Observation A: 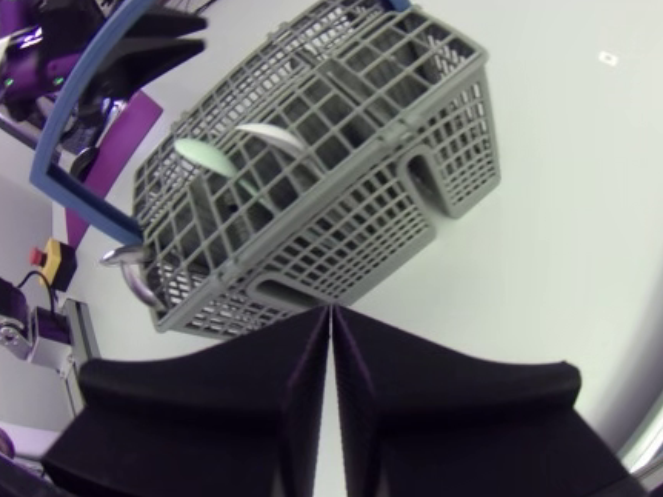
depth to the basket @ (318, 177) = 15 centimeters.
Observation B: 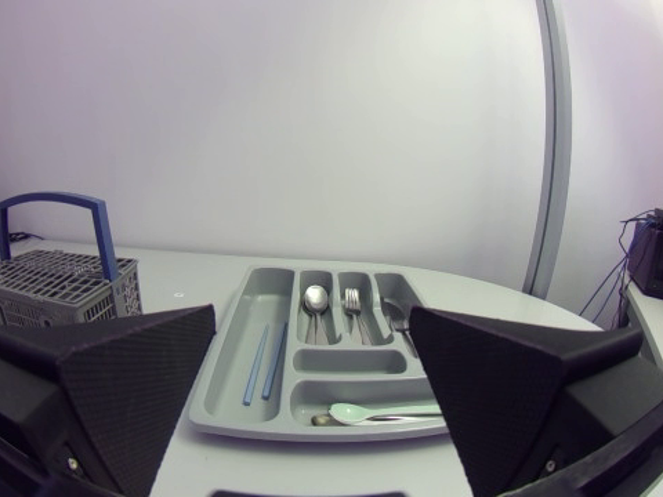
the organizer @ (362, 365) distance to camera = 34 centimeters.
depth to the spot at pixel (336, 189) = 78 centimeters.
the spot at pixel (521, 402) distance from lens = 5 centimeters.
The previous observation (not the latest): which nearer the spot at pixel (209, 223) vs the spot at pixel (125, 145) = The spot at pixel (209, 223).
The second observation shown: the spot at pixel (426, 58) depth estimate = 69 centimeters.
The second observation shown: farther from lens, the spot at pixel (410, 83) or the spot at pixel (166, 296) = The spot at pixel (410, 83).
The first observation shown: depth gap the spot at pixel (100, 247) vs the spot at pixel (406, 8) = 34 centimeters.
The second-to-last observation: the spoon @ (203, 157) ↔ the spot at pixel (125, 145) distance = 57 centimeters.
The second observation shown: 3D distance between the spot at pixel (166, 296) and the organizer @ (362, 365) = 38 centimeters.
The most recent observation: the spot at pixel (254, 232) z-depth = 79 centimeters.
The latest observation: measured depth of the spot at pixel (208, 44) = 64 centimeters.
